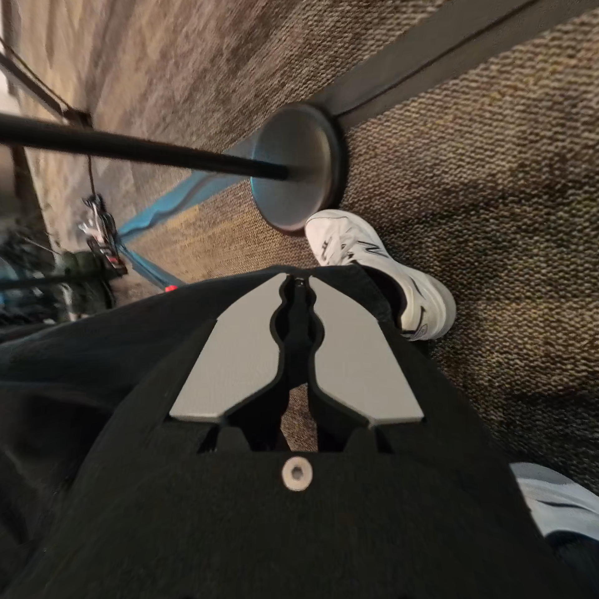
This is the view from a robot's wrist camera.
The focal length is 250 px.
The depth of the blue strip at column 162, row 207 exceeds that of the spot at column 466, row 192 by 644 mm.
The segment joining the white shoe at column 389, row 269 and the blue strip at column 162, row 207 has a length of 977 mm.
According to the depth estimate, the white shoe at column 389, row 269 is 345 mm from the camera.
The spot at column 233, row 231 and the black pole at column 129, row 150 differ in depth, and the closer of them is the black pole at column 129, row 150.
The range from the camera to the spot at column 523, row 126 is 297 mm.
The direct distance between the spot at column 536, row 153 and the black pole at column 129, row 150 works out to 479 mm.
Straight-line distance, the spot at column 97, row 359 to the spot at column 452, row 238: 445 mm.
